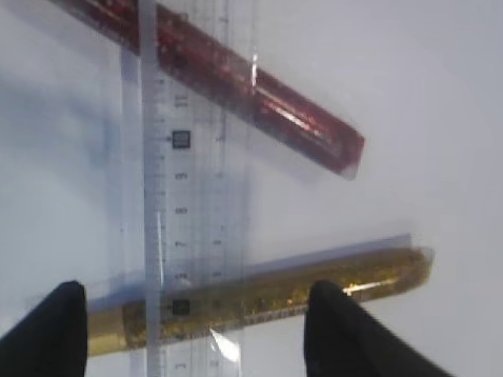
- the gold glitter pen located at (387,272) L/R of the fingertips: right
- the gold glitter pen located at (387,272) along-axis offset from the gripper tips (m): 0.04
